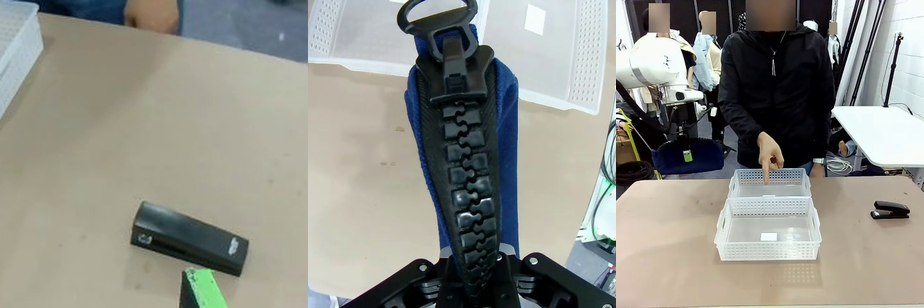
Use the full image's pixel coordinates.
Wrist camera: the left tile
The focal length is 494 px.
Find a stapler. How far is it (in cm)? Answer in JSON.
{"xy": [190, 239], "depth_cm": 45.3}
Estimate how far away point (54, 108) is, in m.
0.62
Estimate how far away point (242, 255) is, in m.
0.45
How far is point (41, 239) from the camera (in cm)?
53.2
